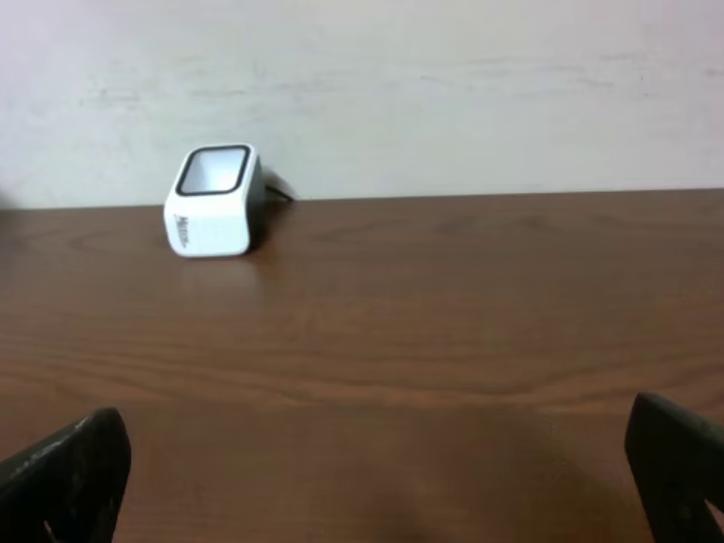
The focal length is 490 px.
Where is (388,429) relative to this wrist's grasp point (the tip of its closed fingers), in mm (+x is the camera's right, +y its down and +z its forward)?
(16, 64, 211)

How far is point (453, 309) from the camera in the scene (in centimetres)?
40.4

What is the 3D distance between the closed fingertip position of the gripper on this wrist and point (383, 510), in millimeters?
189

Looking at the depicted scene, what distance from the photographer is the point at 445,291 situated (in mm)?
429

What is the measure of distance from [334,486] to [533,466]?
112 mm

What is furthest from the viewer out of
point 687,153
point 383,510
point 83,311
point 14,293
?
point 687,153

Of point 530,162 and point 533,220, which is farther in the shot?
point 530,162

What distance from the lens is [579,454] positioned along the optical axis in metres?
0.276

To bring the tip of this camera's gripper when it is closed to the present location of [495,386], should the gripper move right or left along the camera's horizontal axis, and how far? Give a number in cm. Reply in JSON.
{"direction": "right", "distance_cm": 8.9}

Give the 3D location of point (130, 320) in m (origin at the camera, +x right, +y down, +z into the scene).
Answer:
(-0.205, 0.044, 0.436)

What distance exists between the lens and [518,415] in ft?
0.999

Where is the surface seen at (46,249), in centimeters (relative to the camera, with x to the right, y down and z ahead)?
(-37.5, -2.6, 58.2)

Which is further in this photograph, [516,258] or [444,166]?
[444,166]

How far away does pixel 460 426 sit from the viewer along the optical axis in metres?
0.302

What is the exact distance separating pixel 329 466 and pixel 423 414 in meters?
0.068

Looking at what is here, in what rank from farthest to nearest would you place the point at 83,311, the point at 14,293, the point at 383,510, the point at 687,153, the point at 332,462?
the point at 687,153, the point at 14,293, the point at 83,311, the point at 332,462, the point at 383,510

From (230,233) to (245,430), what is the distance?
24.4cm

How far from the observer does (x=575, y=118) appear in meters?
0.545

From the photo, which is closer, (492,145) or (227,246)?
(227,246)

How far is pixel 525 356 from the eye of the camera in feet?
1.141

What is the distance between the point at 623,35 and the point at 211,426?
1.757ft

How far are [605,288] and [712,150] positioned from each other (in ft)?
0.922

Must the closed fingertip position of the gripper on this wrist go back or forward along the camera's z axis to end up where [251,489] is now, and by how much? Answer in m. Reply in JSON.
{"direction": "forward", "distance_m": 0.184}

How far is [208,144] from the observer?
616mm

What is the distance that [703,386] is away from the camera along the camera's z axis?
30.8 centimetres

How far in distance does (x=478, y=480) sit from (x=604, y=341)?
154 millimetres

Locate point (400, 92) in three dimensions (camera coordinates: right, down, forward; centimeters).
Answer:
(4.4, -20.3, 55.5)
